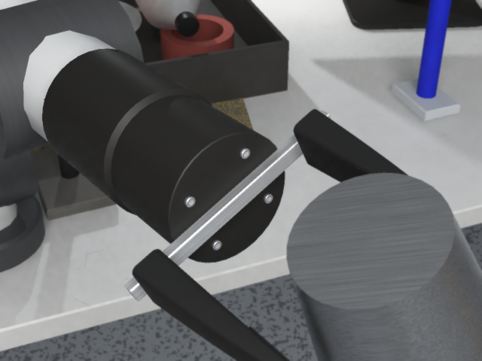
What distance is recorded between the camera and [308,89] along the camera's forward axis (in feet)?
3.667

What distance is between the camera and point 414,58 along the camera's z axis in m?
1.192

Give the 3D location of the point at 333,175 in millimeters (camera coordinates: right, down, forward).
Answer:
(43, -2, 371)

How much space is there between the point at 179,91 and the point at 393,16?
95.1cm

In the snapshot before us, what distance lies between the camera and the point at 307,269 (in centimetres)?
26.3

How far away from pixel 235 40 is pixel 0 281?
0.582 m

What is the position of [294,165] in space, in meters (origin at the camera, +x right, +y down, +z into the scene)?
(0.065, -0.018, 0.968)

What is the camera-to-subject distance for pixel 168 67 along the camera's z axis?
1.028m

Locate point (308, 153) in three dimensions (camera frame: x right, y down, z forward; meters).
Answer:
(0.032, -0.013, 0.376)

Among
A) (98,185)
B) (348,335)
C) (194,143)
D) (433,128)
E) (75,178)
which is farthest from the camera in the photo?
(433,128)

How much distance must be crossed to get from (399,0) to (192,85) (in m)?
0.467

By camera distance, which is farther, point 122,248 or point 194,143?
point 122,248

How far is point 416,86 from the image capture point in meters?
1.091

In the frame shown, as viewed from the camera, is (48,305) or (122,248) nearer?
(48,305)

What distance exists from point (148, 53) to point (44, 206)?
389mm

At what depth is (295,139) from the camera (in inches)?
14.90

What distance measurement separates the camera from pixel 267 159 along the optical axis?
37.6 centimetres

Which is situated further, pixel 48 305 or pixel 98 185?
pixel 48 305

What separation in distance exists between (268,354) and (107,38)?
0.862 feet

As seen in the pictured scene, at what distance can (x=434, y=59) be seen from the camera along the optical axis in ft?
3.379

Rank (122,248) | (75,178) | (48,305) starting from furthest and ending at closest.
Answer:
(75,178)
(122,248)
(48,305)

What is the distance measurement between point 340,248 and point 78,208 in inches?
25.81

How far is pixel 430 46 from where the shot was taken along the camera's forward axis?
1.021 metres
